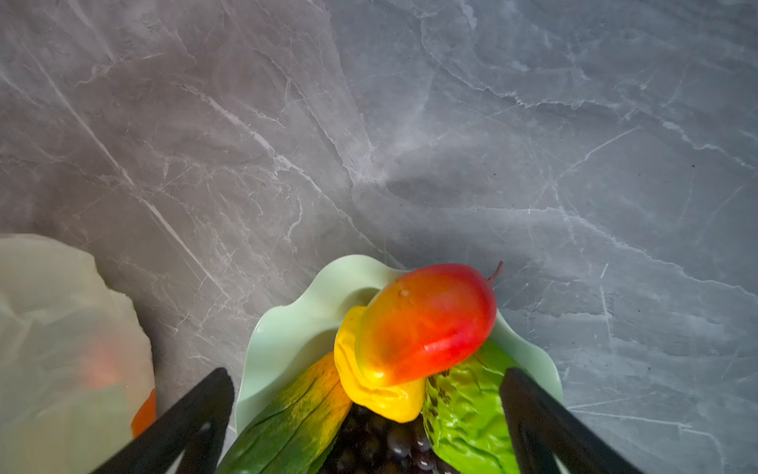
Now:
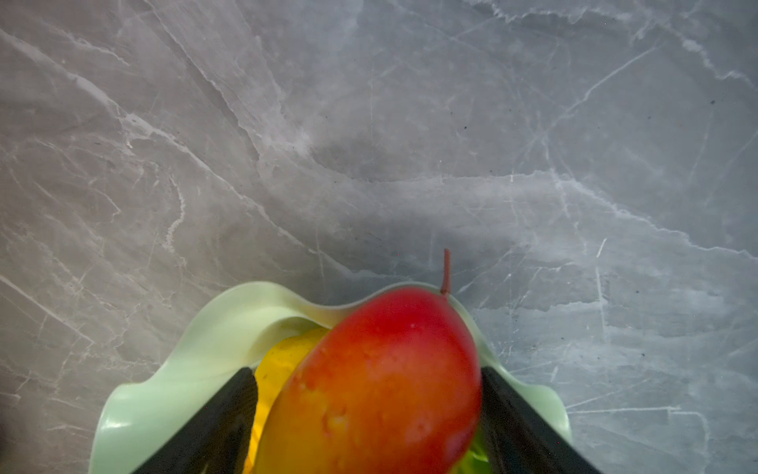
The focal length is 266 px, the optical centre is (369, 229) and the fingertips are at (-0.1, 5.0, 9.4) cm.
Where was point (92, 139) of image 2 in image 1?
[256, 168]
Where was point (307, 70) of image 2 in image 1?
[389, 134]
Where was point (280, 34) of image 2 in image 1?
[375, 112]
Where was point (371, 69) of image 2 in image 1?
[431, 134]
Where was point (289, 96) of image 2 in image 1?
[377, 149]
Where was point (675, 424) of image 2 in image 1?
[687, 441]
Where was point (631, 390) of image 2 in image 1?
[639, 400]
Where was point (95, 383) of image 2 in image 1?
[225, 327]
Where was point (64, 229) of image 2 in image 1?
[228, 222]
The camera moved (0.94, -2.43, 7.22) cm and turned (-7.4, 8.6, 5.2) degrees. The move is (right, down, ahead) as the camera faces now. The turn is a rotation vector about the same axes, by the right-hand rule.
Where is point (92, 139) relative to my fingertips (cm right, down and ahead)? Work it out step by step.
Match in image 1: (256, 168)
Lens distortion: small
With the camera's turn undone = (256, 168) rotated by (7.4, -8.6, -5.2) degrees = (192, 138)
Shift in x = 192 - 92 = 100 px
Pixels from centre = 192 - 369 = -177 px
Depth = (focal length * move right - pixels from centre * move ahead) / shift = (266 * 0.94 - (-177) * 7.22) / 100 = (250.04 - (-1277.94)) / 100 = 1527.98 / 100 = 15.3 cm
Right of the camera ~ -16.0 cm
Down from the camera ~ -4.9 cm
Offset = (right, down, depth) - fingertips = (-16.0, -4.9, 15.3) - (-0.1, 5.0, 9.4) = (-15.9, -9.9, 5.9) cm
Is that point where the fingertips would close? no
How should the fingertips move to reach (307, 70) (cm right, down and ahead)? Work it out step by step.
Match in image 1: (389, 134)
Lens distortion: small
With the camera's turn undone = (389, 134) rotated by (7.4, -8.6, -5.2) degrees = (338, 93)
Shift in x = 338 - 307 = 31 px
Pixels from centre = 338 - 369 = -31 px
Depth = (focal length * move right - pixels from centre * move ahead) / shift = (266 * 0.94 - (-31) * 7.22) / 31 = (250.04 - (-223.82)) / 31 = 473.86 / 31 = 15.3 cm
Right of the camera ~ -3.6 cm
Down from the camera ~ -8.6 cm
Offset = (right, down, depth) - fingertips = (-3.6, -8.6, 15.3) - (-0.1, 5.0, 9.4) = (-3.5, -13.6, 5.9) cm
Is that point where the fingertips would close? no
